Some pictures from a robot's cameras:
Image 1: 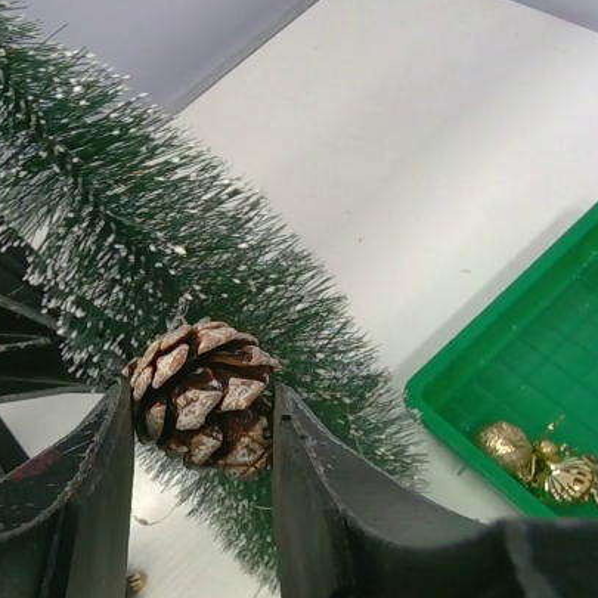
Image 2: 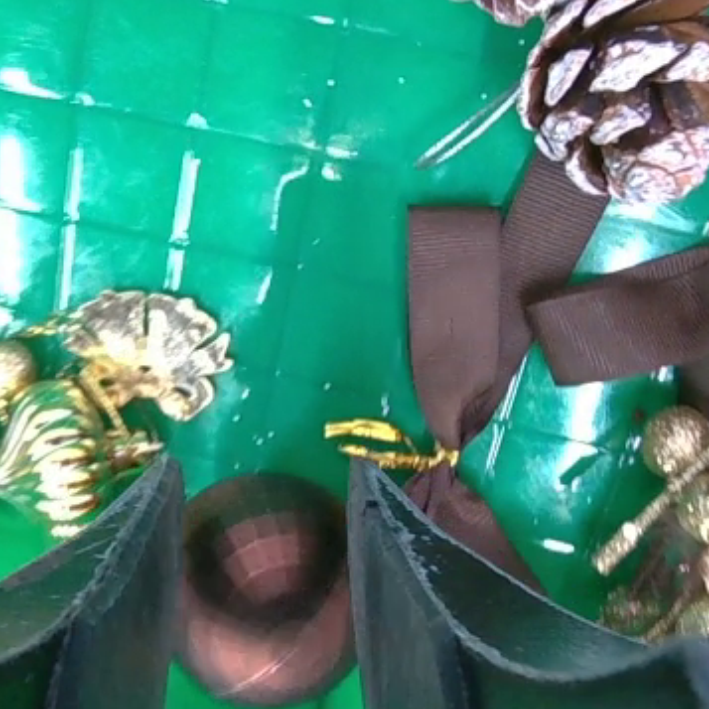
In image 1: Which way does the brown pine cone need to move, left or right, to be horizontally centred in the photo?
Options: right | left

right

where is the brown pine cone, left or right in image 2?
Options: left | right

right

